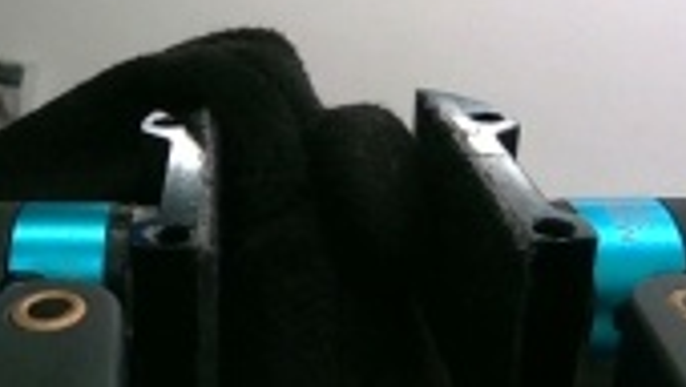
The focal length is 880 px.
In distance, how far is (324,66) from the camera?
326.3 centimetres

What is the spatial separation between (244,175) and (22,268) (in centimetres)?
4.2

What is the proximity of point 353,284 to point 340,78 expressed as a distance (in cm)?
317.9

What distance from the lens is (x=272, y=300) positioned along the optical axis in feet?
0.326

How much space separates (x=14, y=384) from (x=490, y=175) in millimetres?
52

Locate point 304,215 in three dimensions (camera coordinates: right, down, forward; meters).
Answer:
(-0.005, 0.003, 0.113)

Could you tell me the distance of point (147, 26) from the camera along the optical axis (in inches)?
132.66

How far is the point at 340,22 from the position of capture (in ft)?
10.675

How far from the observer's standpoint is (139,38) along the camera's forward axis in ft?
11.078

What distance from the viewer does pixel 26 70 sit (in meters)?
3.428

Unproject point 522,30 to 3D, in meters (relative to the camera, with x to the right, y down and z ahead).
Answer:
(0.618, -0.578, 3.162)

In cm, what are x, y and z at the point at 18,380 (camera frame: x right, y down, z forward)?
(-2.4, 1.4, 6.3)

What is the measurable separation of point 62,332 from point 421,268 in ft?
0.172

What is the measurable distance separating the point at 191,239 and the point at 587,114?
3.175 meters

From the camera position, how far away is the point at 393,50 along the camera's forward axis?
3224 mm

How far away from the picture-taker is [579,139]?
3135 mm

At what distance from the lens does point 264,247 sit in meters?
0.106
